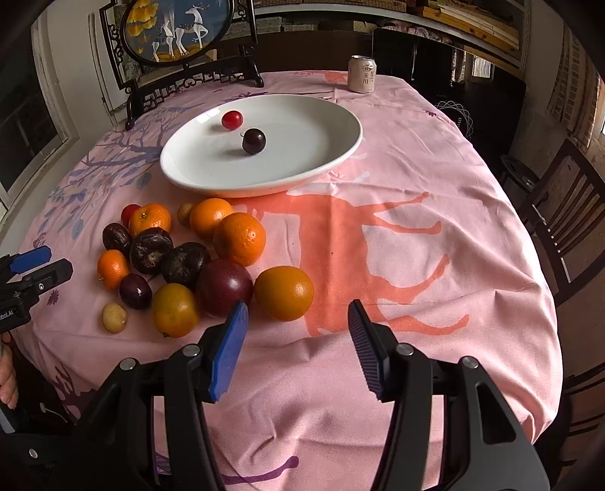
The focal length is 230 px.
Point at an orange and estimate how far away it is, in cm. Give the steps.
Position in the image: (283, 293)
Opposite edges: (254, 293), (314, 293)
Size in pixels = 314 - 254 = 60 px
Actual size ≈ 3.8 cm
Distance = focal length × actual size / size in pixels = 230 × 3.8 / 60 = 14.6 cm
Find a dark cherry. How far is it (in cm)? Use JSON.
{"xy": [253, 141], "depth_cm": 25.2}
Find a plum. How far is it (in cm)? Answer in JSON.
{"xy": [224, 286], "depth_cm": 13.6}
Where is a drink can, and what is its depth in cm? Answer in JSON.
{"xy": [363, 73], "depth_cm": 39.8}
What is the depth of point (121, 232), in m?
0.173
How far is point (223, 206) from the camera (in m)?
0.190
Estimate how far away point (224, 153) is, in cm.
27.5
